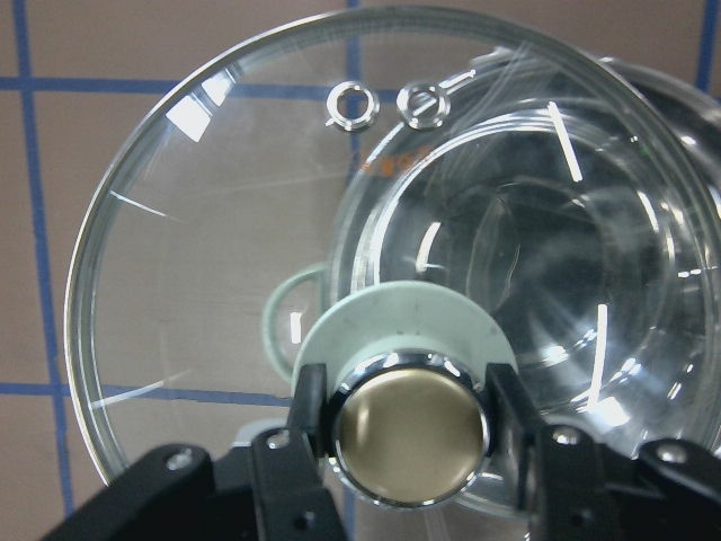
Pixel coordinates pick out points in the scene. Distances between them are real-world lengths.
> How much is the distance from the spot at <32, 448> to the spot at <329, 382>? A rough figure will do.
40 centimetres
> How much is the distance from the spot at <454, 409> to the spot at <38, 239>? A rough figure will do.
39 centimetres
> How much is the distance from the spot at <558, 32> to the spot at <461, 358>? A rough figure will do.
31 centimetres
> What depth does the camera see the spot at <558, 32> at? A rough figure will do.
37 centimetres
